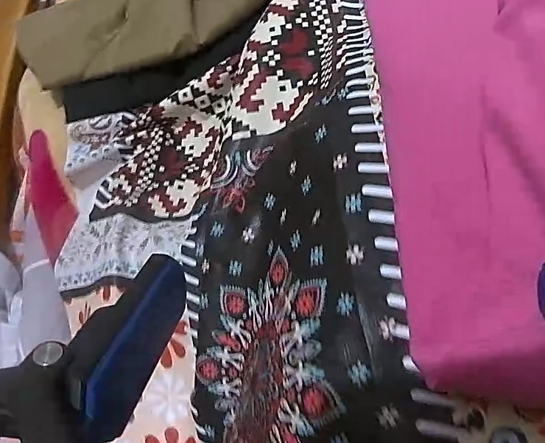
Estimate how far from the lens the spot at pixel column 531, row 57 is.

11.3cm

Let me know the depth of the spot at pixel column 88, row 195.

30.3cm

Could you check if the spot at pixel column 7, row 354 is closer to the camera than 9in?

nope

